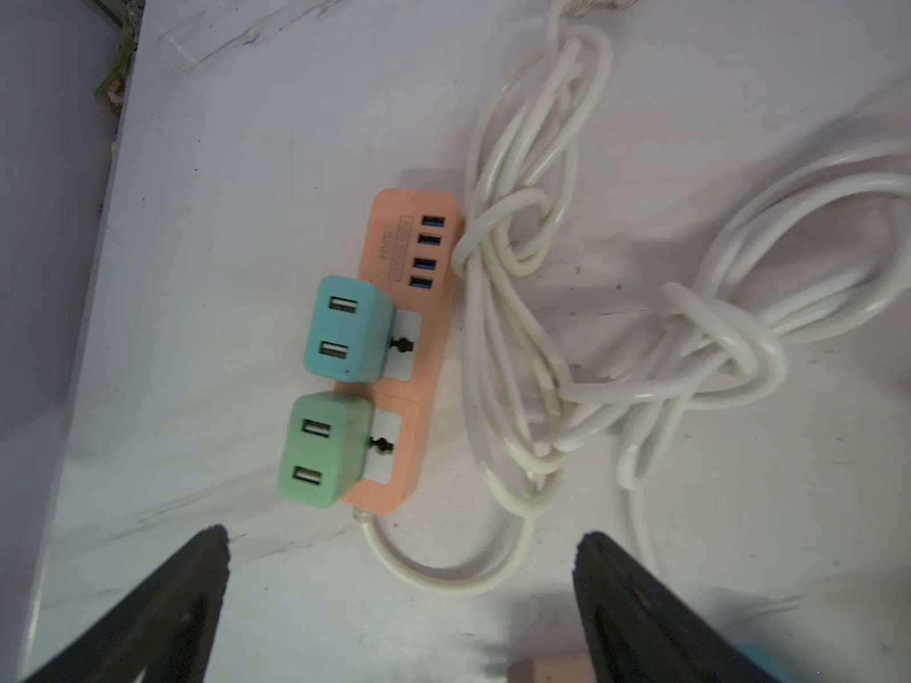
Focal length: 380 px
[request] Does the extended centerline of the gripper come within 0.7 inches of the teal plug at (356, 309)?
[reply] No
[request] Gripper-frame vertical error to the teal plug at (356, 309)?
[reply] 1.0 inches up
